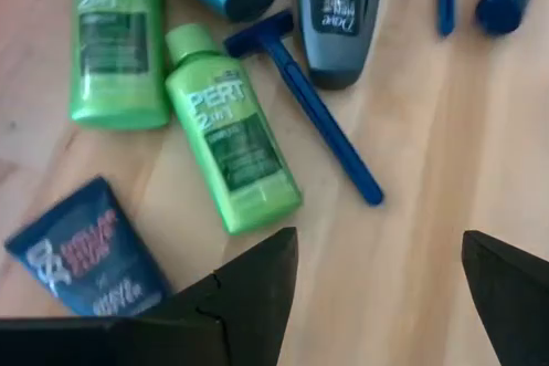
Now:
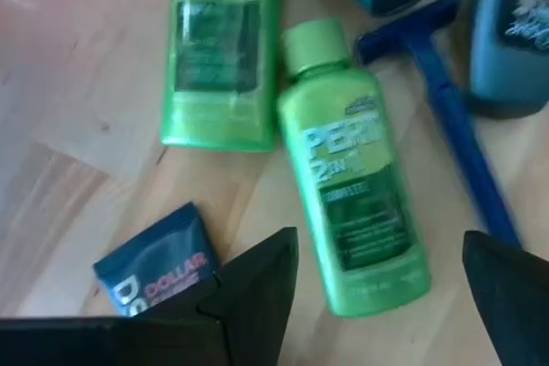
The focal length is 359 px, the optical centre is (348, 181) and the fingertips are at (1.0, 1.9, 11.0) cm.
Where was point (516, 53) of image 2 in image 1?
[332, 36]
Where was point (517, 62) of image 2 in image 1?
[334, 42]
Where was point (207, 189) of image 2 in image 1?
[114, 164]
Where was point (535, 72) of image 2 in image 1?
[347, 48]
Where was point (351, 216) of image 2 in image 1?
[230, 150]
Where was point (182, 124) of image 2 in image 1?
[91, 98]
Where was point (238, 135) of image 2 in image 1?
[138, 104]
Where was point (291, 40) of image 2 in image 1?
[172, 37]
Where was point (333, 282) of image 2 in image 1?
[223, 203]
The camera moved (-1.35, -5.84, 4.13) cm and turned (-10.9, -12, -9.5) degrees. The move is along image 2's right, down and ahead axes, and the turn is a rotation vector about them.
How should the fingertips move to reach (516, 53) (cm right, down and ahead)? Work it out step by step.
Same point in image 1: (332, 36)
Lens distortion: small
Corrected for the turn = (332, 36) rotated by (10.9, 12, 9.5) degrees = (444, -49)
Shift in y = -49 - 53 = -102 px
Pixels from centre = -49 - 181 = -230 px
Depth = (focal length * move down - pixels from centre * move ahead) / shift = (359 * (-5.84) - (-230) * 4.13) / (-102) = (-2096.56 - (-949.9)) / (-102) = -1146.66 / (-102) = 11.2 cm
Right of the camera = (x - centre x) * depth / focal length = (516 - 348) * 11.2 / 359 = 5.2 cm
Down from the camera = (y - centre y) * depth / focal length = (53 - 181) * 11.2 / 359 = -4.0 cm
Offset = (right, down, depth) - fingertips = (5.2, -4.0, 11.2) - (1.0, 1.9, 11.0) = (4.2, -5.9, 0.2) cm
Would the fingertips close on that exact spot? no
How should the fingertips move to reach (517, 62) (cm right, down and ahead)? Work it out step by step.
Same point in image 1: (334, 42)
Lens distortion: small
Corrected for the turn = (334, 42) rotated by (10.9, 12, 9.5) degrees = (445, -42)
Shift in y = -42 - 62 = -104 px
Pixels from centre = -42 - 181 = -223 px
Depth = (focal length * move down - pixels from centre * move ahead) / shift = (359 * (-5.84) - (-223) * 4.13) / (-104) = (-2096.56 - (-920.99)) / (-104) = -1175.57 / (-104) = 11.3 cm
Right of the camera = (x - centre x) * depth / focal length = (517 - 348) * 11.3 / 359 = 5.3 cm
Down from the camera = (y - centre y) * depth / focal length = (62 - 181) * 11.3 / 359 = -3.7 cm
Offset = (right, down, depth) - fingertips = (5.3, -3.7, 11.3) - (1.0, 1.9, 11.0) = (4.3, -5.6, 0.3) cm
Would the fingertips close on that exact spot? no
